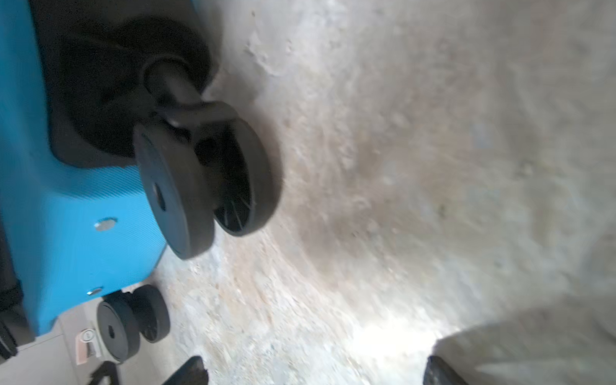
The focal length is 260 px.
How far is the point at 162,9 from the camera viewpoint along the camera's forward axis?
118mm

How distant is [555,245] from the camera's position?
2.69 inches

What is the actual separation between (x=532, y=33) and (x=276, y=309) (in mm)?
147

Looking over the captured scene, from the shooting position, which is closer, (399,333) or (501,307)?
(501,307)

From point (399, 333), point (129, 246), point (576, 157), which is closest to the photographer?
point (576, 157)

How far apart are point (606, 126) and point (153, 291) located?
0.319 metres

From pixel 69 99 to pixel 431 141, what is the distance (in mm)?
143

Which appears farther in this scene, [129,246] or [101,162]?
[129,246]

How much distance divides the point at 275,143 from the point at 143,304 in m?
0.225

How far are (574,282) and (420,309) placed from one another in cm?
4.3

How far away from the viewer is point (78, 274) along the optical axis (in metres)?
0.182

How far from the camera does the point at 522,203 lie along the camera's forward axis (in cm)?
7.2

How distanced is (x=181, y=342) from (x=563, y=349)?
0.285 meters

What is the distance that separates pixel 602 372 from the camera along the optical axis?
0.208 ft

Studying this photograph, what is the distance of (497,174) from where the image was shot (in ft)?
0.247

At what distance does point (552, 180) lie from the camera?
6.8 cm

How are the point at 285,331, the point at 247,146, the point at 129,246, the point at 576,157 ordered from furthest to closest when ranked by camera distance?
the point at 129,246 > the point at 285,331 > the point at 247,146 > the point at 576,157

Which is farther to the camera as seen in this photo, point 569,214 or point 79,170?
point 79,170

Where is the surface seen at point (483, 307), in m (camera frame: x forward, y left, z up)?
(0.080, -0.057, -0.035)

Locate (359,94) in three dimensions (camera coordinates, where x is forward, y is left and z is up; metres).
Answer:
(0.100, -0.019, 0.033)

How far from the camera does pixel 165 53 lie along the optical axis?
12.2cm

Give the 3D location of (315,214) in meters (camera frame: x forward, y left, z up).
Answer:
(0.119, -0.003, -0.010)

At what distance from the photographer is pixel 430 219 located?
0.088 m
